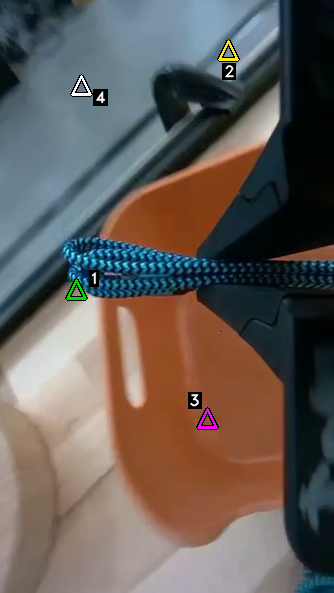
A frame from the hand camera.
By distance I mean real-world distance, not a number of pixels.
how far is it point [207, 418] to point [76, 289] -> It comes to 5.4 inches.
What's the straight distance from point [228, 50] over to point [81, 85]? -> 28.2 inches or so.
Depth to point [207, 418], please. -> Around 7.3 inches.
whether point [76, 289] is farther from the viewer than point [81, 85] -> No.
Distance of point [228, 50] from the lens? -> 51.9 inches, roughly.
